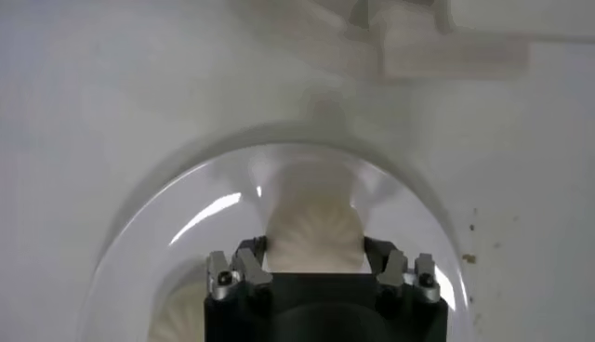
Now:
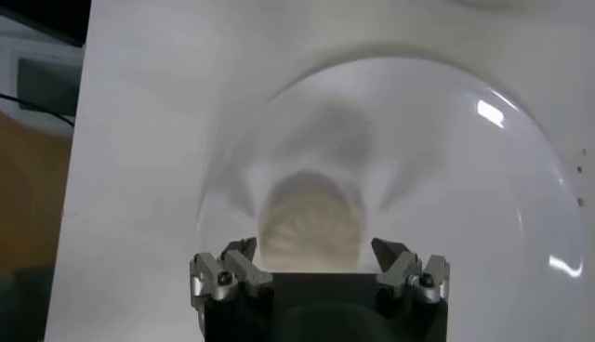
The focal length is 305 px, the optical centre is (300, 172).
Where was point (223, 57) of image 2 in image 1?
[109, 144]
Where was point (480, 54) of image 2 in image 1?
[370, 124]
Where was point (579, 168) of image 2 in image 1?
[472, 227]
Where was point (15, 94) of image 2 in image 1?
out of view
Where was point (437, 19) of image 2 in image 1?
[326, 93]
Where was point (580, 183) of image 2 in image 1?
[472, 241]
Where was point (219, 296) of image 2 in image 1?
on the gripper
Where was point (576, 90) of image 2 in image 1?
[464, 152]
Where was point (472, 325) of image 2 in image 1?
out of view
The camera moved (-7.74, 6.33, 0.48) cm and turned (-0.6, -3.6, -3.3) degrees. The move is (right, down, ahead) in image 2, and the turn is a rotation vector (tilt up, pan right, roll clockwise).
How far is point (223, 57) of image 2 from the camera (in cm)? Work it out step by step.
In image 1: (109, 144)
Lens distortion: small
Without the rotation = (109, 144) rotated by (0.6, 3.6, 3.3) degrees = (136, 132)
Disparity in x = 136 - 223 = -87 px
Pixels from centre = 136 - 300 = -164 px
Depth = (focal length * move right - pixels from centre * move ahead) / disparity = (305 * (-7.74) - (-164) * 0.48) / (-87) = (-2360.7 - (-78.72)) / (-87) = -2281.98 / (-87) = 26.2 cm
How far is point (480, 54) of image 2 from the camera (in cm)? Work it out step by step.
In image 1: (370, 124)
Lens distortion: small
Without the rotation = (370, 124) rotated by (0.6, 3.6, 3.3) degrees = (393, 125)
Disparity in x = 393 - 480 = -87 px
Pixels from centre = 393 - 300 = 93 px
Depth = (focal length * move right - pixels from centre * move ahead) / disparity = (305 * (-7.74) - 93 * 0.48) / (-87) = (-2360.7 - 44.64) / (-87) = -2405.34 / (-87) = 27.6 cm
